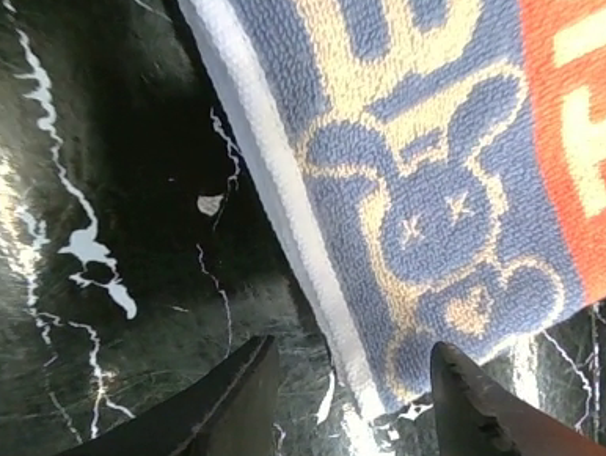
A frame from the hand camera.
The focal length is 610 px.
Q1. How far from the camera would you say the point at column 573, row 436 is in millimeters?
A1. about 85 millimetres

Q2. How far is the point at column 8, row 132 from where the picture was taken in millimeters?
A2. about 141 millimetres

Q3. What's the camera depth reading for the point at column 344, row 176 in millimeters?
A3. about 141 millimetres

Q4. The point at column 553, row 104 — depth in millimeters?
A4. about 151 millimetres

Q5. How much distance separates the camera from the point at column 142, row 158 in millimeters?
A5. about 150 millimetres

Q6. What distance separates the point at column 595, row 206 from the camera in millimeters?
A6. about 159 millimetres

Q7. Q: distance between the point at column 573, row 436 and the point at column 344, row 176 in millimeters?
A7. about 77 millimetres

Q8. At what distance from the camera does the point at column 57, row 406 appear in millimeters?
A8. about 165 millimetres

